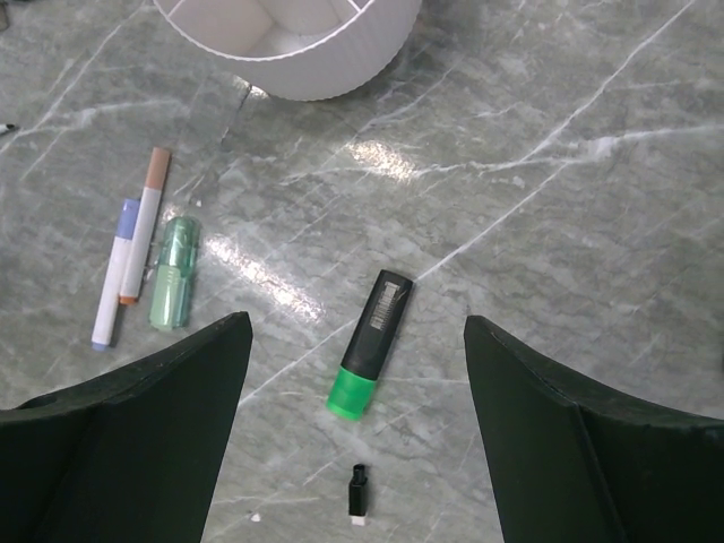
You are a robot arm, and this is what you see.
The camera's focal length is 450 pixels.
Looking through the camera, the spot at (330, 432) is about thirty-three centimetres away.
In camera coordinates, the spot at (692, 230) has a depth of twenty-seven centimetres.
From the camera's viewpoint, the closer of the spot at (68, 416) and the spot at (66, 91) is the spot at (68, 416).
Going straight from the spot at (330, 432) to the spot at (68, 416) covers twenty-eight centimetres.
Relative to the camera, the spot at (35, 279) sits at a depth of thirty-seven centimetres.
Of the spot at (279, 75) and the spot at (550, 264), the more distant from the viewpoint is the spot at (550, 264).
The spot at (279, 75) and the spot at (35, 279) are twenty-nine centimetres apart.
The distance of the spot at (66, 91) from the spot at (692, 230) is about forty-seven centimetres.
